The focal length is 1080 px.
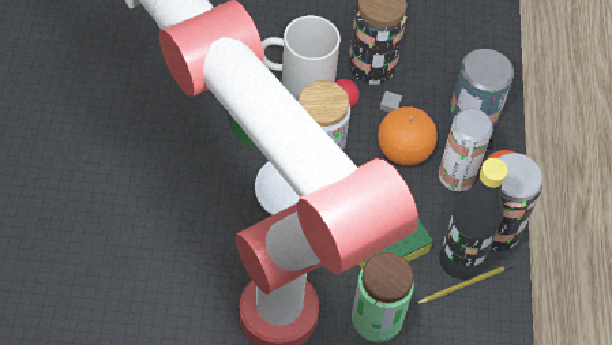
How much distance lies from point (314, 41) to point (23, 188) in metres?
0.45

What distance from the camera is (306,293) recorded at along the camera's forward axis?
4.493ft

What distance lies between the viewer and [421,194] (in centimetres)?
149.5

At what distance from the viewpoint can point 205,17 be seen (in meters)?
1.12

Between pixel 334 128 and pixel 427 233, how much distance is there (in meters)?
0.19

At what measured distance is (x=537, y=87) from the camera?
250.1cm

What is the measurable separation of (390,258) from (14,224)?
50.4cm

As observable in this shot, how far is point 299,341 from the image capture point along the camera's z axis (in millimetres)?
1353

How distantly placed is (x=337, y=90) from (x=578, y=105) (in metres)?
1.18

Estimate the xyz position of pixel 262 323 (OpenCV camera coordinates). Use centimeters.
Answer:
(-5.3, 18.7, 134.5)

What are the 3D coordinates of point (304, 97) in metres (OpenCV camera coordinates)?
(-0.002, -0.100, 1.448)

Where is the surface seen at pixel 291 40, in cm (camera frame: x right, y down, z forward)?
(-2.1, -18.9, 154.3)

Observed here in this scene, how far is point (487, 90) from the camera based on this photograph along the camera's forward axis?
1463 mm

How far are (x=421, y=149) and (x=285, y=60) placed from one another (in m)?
0.23

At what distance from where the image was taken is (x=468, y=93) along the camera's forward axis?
4.874 ft

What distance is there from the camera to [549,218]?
2316mm

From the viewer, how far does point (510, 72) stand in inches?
58.11

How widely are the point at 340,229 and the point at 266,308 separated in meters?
0.41
